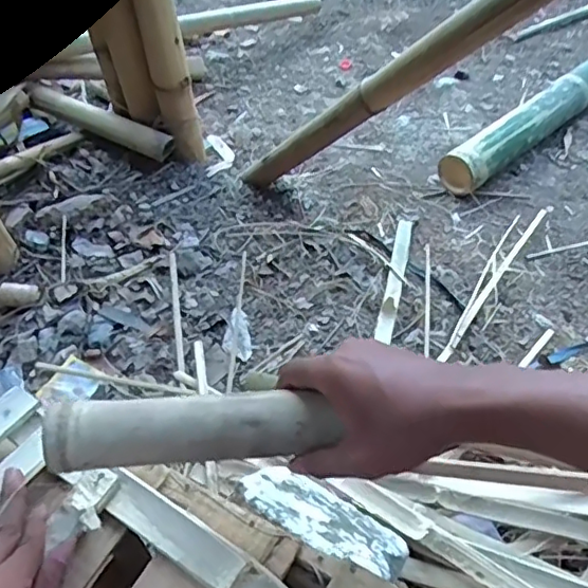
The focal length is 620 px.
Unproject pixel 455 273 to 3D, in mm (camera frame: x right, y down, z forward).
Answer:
(292, -37, 1130)

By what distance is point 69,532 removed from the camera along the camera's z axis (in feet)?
1.476

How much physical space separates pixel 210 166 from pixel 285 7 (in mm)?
701

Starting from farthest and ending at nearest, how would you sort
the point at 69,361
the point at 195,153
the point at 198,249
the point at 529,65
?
the point at 529,65 → the point at 195,153 → the point at 198,249 → the point at 69,361

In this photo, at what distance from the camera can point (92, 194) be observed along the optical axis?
1.258 metres

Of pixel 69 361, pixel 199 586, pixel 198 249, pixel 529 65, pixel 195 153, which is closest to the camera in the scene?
pixel 199 586

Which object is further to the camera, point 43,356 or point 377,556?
point 43,356

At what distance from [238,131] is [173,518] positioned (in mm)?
1183

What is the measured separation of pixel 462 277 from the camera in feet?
3.693

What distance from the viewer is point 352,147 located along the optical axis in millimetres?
1435

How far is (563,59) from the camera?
1680 mm

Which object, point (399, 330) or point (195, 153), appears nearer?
point (399, 330)

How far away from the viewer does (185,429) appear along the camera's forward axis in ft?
1.357

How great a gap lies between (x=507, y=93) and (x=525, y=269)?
2.153 ft

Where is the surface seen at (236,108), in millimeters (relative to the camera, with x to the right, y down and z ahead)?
(-148, -477, 1603)

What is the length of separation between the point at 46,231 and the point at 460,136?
0.922m

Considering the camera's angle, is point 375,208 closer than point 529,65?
Yes

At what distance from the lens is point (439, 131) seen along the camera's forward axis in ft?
4.758

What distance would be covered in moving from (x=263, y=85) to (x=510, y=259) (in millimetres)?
870

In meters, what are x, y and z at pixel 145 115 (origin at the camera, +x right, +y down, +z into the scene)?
(-0.316, -0.379, 1.328)

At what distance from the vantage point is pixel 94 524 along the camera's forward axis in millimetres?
454

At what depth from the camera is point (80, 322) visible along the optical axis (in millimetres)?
1074

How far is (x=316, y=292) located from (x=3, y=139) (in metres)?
0.840
